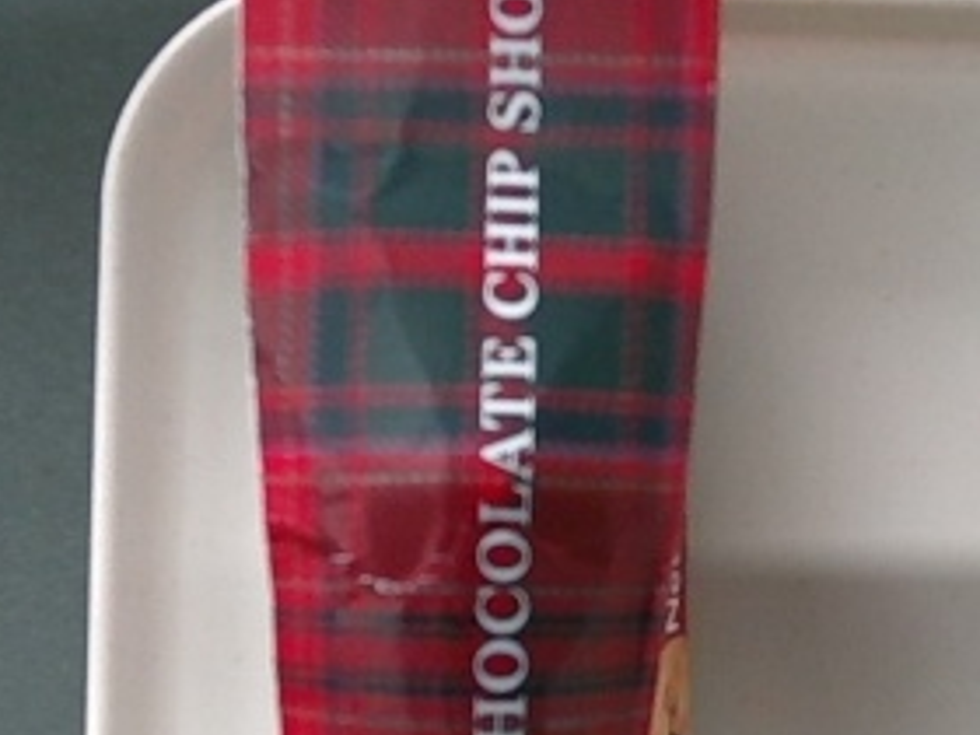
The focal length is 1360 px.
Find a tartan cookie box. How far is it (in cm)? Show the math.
Location: (488, 491)
Edge pixels: (260, 455), (687, 455)
Size in the image = 687 - 260 = 427 px
True size ≈ 3.7 cm
Depth = focal length · true size / size in the image = 1360 · 3.7 / 427 = 11.8 cm
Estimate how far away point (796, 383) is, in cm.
17.9
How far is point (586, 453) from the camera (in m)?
0.12
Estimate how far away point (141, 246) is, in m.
0.18
